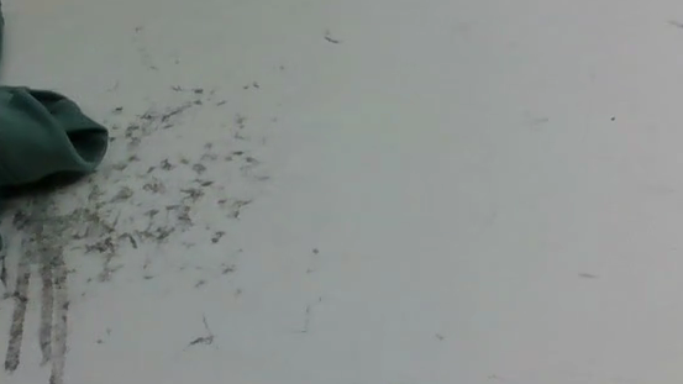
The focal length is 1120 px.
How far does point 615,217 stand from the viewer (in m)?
0.38

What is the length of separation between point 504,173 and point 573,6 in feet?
0.44

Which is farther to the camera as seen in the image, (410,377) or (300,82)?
(300,82)

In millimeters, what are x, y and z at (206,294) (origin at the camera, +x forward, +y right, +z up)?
(371, -45, -34)

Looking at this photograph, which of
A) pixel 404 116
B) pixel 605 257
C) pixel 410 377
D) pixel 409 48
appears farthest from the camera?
pixel 409 48

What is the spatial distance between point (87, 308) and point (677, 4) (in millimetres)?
292

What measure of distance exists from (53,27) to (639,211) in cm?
31.0

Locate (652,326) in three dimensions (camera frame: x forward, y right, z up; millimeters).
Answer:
(335, 93, -40)

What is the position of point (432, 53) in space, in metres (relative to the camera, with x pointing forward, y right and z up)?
(0.486, 0.040, 0.060)

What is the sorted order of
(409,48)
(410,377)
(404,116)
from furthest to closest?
(409,48) → (404,116) → (410,377)

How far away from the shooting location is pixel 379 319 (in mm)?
352

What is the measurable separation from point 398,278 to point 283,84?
0.14 m

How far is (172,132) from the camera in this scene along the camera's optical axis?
0.46 meters

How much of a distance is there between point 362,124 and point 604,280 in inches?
5.17

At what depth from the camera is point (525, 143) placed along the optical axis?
0.42 m

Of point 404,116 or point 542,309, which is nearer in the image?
point 542,309

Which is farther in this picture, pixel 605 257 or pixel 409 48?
pixel 409 48

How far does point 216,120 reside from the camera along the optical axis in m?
0.46

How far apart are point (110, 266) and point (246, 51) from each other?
154 mm

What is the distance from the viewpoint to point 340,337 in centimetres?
34.6

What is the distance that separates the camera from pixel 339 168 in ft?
1.39

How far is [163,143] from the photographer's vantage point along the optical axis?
1.479 ft

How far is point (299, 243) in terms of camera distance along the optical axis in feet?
1.27
